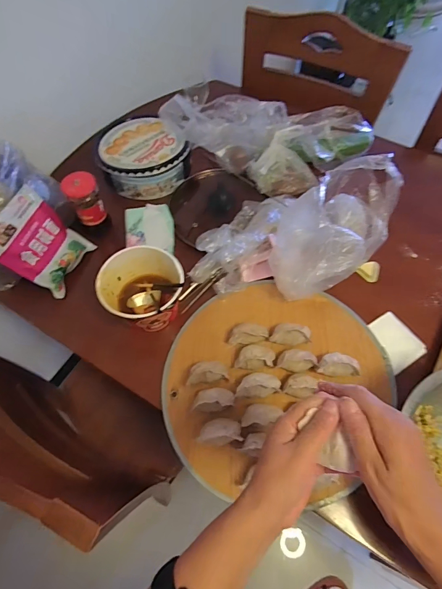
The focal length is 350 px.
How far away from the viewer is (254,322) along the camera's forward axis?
674mm

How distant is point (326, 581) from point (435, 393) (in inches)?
35.20

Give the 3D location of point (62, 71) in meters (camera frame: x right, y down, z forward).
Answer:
(-0.425, -0.597, 0.937)

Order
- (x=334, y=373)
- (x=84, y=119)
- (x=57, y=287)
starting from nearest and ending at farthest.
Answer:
(x=334, y=373) < (x=57, y=287) < (x=84, y=119)

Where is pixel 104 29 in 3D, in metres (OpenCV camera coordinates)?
(-0.336, -0.759, 1.002)

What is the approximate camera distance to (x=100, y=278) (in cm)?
61.7

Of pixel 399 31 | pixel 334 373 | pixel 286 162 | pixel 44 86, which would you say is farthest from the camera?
pixel 399 31

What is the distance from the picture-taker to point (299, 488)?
294mm

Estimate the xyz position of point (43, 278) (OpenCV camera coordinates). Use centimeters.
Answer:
(-34.8, -3.2, 68.5)

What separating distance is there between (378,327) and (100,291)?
1.699ft

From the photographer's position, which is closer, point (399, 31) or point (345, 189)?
point (345, 189)

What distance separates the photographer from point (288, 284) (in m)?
0.646

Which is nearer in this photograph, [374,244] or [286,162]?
[374,244]

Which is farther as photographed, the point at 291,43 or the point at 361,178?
the point at 291,43

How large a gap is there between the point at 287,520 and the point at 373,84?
100.9 cm

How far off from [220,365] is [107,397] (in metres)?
0.428

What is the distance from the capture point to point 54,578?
118.1cm

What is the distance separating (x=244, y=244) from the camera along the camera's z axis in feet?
2.200

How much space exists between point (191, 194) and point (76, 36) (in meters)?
0.554

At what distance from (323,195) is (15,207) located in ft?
1.841

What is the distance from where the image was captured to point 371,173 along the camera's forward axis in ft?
2.327

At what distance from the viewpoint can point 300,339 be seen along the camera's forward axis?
2.079ft

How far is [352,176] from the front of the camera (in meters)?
0.746
